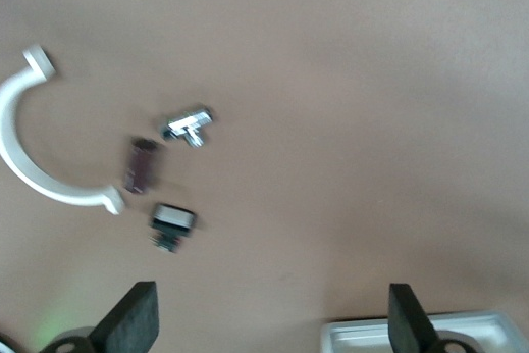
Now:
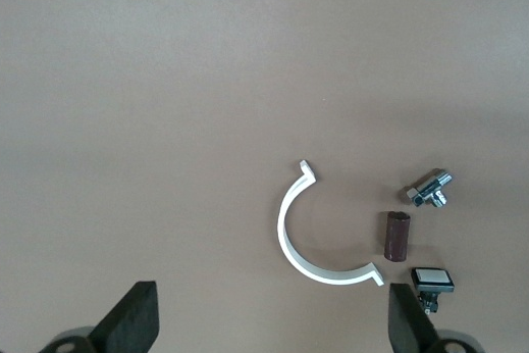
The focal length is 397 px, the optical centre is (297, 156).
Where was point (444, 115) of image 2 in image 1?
[220, 47]
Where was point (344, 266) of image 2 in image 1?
[79, 182]
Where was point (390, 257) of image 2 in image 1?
[128, 186]
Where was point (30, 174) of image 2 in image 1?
out of view
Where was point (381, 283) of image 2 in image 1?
[116, 212]
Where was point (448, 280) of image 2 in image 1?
[190, 223]
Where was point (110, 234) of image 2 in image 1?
out of view
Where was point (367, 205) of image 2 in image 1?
[116, 123]
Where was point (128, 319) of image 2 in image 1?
on the gripper
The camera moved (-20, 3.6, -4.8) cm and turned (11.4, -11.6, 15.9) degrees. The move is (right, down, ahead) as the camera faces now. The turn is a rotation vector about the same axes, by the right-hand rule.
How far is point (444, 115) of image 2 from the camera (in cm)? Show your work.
Same point in image 1: (220, 47)
Lens distortion: small
Corrected for the turn = (220, 47) rotated by (-11.4, 11.6, -15.9) degrees = (287, 142)
Shift in x = 287 - 444 = -157 px
Pixels from centre = 287 - 297 = -10 px
Depth = (focal length · move right - pixels from centre · move ahead) / shift = (397 · (-20) - (-10) · (-4.8)) / (-157) = (-7940 - 48) / (-157) = -7988 / (-157) = 50.9 cm
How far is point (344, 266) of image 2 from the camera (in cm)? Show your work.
Same point in image 1: (79, 182)
Lens distortion: small
Corrected for the turn = (79, 182) rotated by (-11.4, 11.6, -15.9) degrees = (191, 304)
Shift in x = 191 - 344 = -153 px
Pixels from centre = 191 - 297 = -106 px
Depth = (focal length · move right - pixels from centre · move ahead) / shift = (397 · (-20) - (-106) · (-4.8)) / (-153) = (-7940 - 508.8) / (-153) = -8448.8 / (-153) = 55.2 cm
